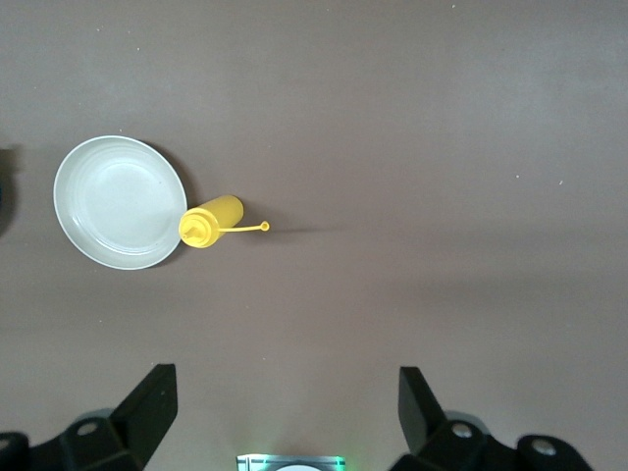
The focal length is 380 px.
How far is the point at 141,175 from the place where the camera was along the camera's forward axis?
0.561 meters

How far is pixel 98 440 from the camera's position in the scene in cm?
10.1

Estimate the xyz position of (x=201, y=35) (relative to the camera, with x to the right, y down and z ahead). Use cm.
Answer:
(-15.8, -27.7, 51.8)

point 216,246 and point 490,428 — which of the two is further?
point 490,428

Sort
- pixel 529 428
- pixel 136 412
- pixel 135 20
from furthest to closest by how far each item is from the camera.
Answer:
pixel 529 428, pixel 135 20, pixel 136 412

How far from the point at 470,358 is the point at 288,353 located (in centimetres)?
30.0

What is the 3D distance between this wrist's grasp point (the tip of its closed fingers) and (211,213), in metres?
0.313

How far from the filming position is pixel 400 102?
53.2 cm

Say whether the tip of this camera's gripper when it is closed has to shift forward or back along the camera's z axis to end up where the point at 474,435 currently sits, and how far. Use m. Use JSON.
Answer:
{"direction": "back", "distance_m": 0.062}

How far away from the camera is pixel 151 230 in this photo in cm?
57.9

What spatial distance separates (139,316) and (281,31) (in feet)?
1.604

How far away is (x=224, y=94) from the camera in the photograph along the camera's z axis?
53.6 cm

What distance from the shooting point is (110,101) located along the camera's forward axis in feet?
1.780

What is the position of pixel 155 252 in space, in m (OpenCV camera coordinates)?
(-0.246, 0.024, 0.579)

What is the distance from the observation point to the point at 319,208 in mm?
570

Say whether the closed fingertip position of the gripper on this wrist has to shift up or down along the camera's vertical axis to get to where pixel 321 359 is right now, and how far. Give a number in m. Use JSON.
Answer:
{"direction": "down", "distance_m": 0.144}

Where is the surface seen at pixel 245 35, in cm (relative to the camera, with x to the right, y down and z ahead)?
(-9.7, -27.6, 51.7)

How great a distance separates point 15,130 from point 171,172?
0.244 m

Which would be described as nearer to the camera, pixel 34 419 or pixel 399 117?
pixel 399 117

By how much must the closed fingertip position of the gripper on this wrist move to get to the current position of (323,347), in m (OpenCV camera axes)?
(0.022, 0.123, 0.462)

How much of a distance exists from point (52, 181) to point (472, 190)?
0.632 meters

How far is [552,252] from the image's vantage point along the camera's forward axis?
57.7cm

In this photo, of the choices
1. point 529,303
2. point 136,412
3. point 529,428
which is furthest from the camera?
point 529,428

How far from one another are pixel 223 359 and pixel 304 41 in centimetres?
50.8

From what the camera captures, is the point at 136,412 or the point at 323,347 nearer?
the point at 136,412

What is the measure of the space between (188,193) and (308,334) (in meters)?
0.291

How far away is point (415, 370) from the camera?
14.0 centimetres
